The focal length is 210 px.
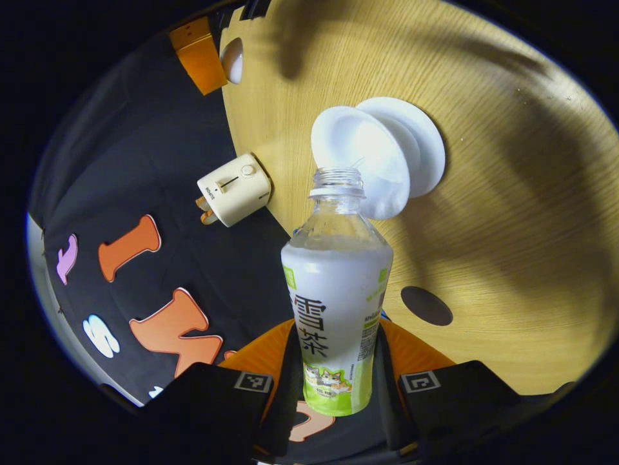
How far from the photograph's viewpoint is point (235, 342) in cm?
58.3

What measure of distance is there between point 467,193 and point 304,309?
0.131 meters

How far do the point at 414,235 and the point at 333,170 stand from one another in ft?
0.423

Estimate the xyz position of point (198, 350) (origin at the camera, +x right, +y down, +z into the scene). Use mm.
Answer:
(-387, 435, 508)

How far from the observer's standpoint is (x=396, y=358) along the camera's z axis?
0.077 meters

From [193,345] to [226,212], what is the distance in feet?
1.674

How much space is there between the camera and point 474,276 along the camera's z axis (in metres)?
0.132

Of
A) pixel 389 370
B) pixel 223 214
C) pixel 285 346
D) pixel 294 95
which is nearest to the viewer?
pixel 389 370

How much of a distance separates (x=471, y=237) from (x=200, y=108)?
99.3cm

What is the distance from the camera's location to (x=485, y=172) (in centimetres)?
8.5

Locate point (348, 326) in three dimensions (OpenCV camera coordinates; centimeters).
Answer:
(1.7, 5.0, 8.7)

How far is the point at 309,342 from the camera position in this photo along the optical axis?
0.316ft

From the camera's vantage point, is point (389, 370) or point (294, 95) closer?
point (389, 370)

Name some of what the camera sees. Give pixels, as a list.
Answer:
- uncapped water bottle (336, 303)

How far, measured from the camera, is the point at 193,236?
605mm

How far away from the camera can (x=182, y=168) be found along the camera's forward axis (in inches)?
24.11

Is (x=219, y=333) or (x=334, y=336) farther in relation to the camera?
(x=219, y=333)

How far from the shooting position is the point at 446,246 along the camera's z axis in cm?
15.0
